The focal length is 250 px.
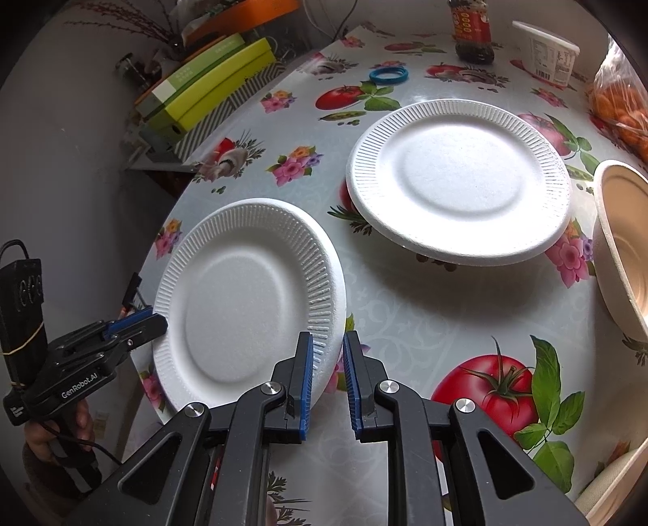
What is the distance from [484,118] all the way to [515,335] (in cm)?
18.2

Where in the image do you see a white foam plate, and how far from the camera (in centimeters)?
[242,291], 17.1 centimeters

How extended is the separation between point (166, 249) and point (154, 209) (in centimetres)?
87.2

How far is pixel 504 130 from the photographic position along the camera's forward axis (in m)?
0.143

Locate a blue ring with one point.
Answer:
(388, 75)

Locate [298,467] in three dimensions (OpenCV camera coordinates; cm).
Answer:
(-1.5, 11.6, 11.7)

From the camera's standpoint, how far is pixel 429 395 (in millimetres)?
112

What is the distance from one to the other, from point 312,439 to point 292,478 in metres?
0.032

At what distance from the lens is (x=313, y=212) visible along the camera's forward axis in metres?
0.191

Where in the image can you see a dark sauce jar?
[472,32]

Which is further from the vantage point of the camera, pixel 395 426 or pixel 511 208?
pixel 511 208

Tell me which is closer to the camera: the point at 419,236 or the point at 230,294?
the point at 419,236

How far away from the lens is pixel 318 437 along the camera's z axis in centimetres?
12.2

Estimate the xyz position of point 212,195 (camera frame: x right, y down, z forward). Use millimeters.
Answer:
(-134, -96, 267)

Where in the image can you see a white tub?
(546, 48)

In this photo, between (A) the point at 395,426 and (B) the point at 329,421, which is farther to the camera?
(B) the point at 329,421

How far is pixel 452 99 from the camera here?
16.9 centimetres

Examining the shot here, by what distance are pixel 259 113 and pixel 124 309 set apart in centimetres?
34.0

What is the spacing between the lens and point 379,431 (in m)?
0.065

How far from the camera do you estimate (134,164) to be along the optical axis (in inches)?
24.89

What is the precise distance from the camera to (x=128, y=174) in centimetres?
72.1
